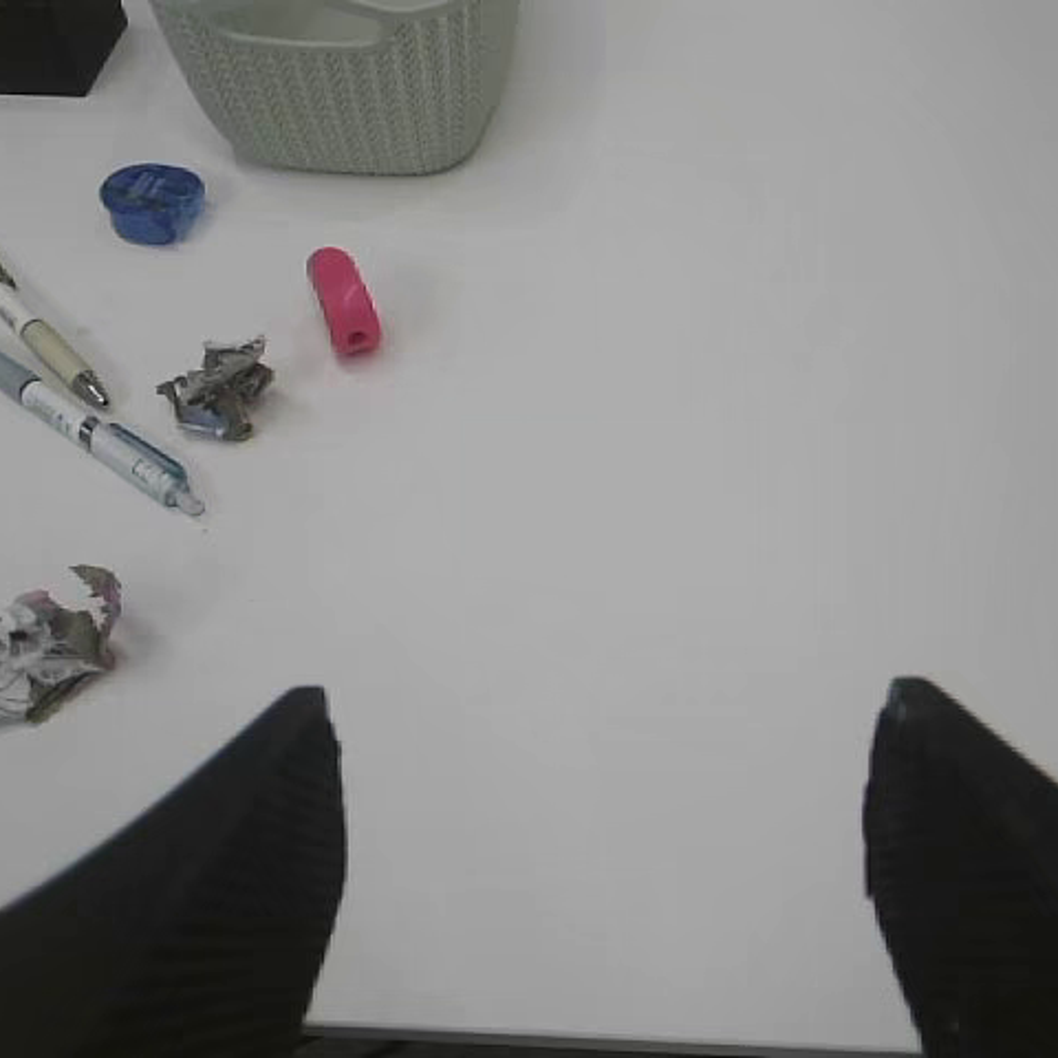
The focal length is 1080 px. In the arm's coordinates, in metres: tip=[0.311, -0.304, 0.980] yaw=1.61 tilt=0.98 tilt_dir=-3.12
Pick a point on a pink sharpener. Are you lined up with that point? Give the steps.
Pink sharpener: at (342, 303)
Going straight down, the gripper lands at: (573, 980)
Offset right in the picture ≈ -0.089 m
Offset up in the picture ≈ 0.244 m
Picture right, in the arm's axes = (cos(yaw), sin(yaw)) = (cos(1.61), sin(1.61)) = (-0.039, 0.999)
Picture up, in the arm's axes = (-sin(yaw), cos(yaw)) = (-0.999, -0.039)
Move = offset right × picture right + offset up × picture up = -0.089 × (-0.039, 0.999) + 0.244 × (-0.999, -0.039) = (-0.240, -0.098) m
Goal = tip + move = (0.311, -0.304) + (-0.240, -0.098) = (0.071, -0.402) m
Length of the move = √((-0.240)² + (-0.098)²) = 0.259 m
Lined up (within 0.02 m)? 0.259 ≥ 0.02, so no
